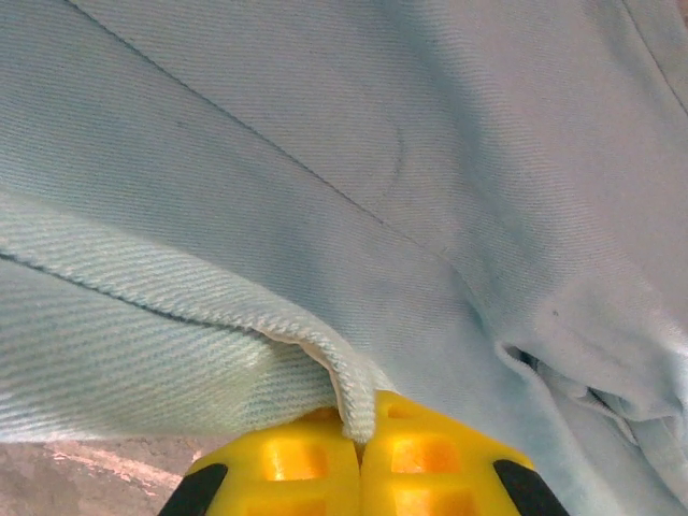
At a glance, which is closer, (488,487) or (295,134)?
(488,487)

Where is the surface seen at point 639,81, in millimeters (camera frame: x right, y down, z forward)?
(182, -112, 262)

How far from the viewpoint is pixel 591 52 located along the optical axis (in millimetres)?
238

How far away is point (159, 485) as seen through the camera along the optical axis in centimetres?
15.0

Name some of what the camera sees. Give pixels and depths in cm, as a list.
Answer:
- trousers [323, 162]: 16.8 cm

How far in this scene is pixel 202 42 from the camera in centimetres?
14.4

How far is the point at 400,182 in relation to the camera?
0.19 m

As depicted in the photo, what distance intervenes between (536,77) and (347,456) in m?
0.22

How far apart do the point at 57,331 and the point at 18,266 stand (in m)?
0.01

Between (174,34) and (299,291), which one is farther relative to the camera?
(299,291)

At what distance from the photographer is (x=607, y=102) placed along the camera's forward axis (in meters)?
0.25

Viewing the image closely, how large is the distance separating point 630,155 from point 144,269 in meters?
0.29

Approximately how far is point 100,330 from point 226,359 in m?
0.02

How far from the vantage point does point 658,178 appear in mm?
282

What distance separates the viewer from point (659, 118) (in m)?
0.28

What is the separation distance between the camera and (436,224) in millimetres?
198

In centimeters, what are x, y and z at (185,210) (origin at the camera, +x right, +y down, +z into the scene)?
(-5.7, -1.7, 14.6)

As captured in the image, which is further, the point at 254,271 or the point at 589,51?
the point at 589,51
